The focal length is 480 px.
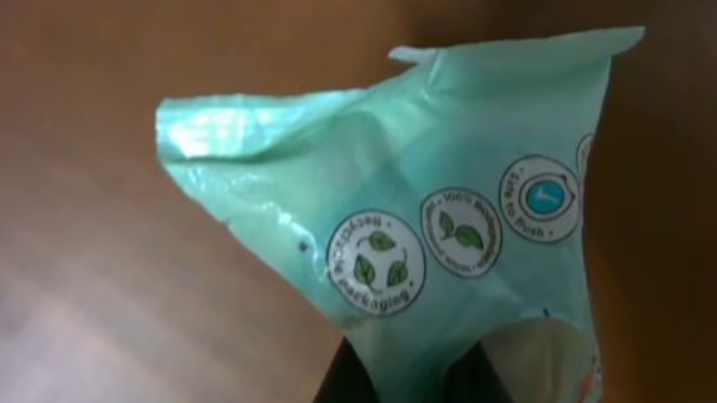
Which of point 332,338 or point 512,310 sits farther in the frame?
point 332,338

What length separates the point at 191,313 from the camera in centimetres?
18.6

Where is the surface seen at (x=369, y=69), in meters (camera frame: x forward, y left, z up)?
(0.184, -0.005, 0.051)

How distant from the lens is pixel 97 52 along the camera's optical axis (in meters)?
0.173

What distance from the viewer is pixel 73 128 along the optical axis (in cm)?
17.5

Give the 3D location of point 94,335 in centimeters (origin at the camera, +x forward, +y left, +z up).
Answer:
(18.2, 9.4, -4.8)

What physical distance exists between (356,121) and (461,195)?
23 millimetres

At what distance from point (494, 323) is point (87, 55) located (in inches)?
6.56

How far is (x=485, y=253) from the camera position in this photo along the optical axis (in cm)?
7.5

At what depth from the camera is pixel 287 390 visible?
0.634 feet

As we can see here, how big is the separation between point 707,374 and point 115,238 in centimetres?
26.3

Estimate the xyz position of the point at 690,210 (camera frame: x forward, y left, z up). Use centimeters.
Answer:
(20.7, -15.2, -0.4)

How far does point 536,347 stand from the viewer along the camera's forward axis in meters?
0.078

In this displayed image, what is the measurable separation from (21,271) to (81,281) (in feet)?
0.063

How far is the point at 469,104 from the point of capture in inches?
3.31

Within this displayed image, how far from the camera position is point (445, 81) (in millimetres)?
86

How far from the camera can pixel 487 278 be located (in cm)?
7.5

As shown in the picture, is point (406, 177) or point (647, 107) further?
point (647, 107)

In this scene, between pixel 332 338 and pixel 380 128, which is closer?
pixel 380 128

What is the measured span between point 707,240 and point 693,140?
0.153ft

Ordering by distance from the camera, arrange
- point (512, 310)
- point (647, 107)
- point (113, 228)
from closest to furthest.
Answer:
point (512, 310) < point (113, 228) < point (647, 107)

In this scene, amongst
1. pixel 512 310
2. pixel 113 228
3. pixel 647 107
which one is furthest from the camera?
pixel 647 107

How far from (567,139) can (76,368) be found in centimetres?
18.5
